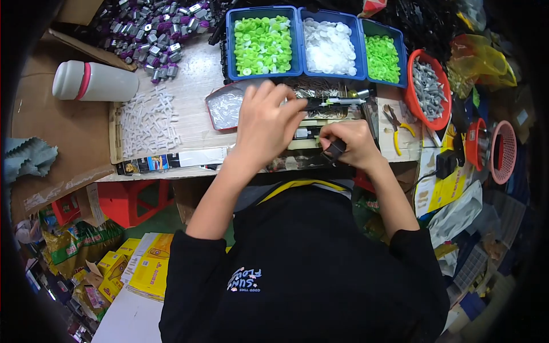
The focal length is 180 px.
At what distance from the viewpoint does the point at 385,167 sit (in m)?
0.26

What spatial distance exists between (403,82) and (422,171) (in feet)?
0.83

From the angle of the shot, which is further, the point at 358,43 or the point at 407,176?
the point at 407,176

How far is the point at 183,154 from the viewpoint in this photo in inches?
12.43

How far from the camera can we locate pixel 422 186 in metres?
0.37

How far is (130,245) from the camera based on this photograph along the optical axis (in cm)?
98.7

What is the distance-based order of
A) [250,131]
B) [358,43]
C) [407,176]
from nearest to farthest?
[250,131] < [358,43] < [407,176]

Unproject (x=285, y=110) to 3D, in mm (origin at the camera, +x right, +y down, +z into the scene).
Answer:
(15, -70, 207)

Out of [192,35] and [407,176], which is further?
[407,176]

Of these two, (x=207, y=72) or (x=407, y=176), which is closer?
(x=207, y=72)

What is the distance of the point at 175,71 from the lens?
0.28 metres

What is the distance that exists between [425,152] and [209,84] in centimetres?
54.8

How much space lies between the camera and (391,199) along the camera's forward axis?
256 mm

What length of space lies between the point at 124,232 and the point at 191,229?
5.575 feet

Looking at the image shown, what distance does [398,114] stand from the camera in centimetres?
32.8

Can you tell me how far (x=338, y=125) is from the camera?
24.6cm

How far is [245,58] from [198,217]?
276 mm

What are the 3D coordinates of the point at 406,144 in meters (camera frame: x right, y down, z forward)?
(0.332, -0.059, 0.345)

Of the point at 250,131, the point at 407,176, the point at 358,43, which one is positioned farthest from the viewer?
the point at 407,176

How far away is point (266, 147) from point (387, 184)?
0.701ft

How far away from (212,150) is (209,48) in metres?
0.21

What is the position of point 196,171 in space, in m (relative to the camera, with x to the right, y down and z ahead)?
(-0.154, 0.008, 0.326)

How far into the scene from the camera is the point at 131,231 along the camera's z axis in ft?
3.86
